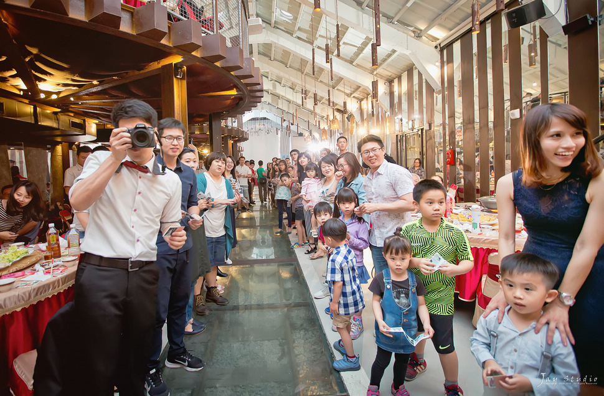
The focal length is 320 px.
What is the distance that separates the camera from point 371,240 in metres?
2.69

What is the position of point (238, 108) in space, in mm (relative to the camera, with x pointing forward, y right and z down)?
(7191, -1438, -2033)

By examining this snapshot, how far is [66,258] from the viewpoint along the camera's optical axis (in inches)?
97.5

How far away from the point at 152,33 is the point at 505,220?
3.41 meters

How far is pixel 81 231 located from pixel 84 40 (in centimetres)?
292

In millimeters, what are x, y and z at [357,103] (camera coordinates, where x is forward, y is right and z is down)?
(16781, 2925, -5040)

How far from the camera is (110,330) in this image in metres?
1.53

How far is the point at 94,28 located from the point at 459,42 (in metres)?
8.21

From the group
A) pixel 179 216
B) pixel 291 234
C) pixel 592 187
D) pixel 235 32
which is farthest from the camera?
pixel 291 234

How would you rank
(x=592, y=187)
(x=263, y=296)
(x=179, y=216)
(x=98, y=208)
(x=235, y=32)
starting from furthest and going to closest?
(x=235, y=32) > (x=263, y=296) > (x=179, y=216) > (x=98, y=208) > (x=592, y=187)

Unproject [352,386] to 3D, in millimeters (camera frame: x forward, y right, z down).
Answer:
(2096, 336, 1253)

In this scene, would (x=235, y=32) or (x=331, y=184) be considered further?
(x=235, y=32)

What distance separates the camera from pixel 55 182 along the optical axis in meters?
8.14

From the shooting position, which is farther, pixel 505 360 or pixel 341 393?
pixel 341 393

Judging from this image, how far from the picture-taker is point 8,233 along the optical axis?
9.78 feet

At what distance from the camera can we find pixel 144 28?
3.07m

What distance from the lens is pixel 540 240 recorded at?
1.34 m

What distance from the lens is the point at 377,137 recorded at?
2582mm

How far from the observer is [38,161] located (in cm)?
754

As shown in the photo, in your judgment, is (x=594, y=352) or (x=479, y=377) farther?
(x=479, y=377)

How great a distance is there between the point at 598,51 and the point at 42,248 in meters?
7.11

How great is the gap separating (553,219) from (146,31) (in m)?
3.53

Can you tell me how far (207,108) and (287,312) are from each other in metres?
5.51
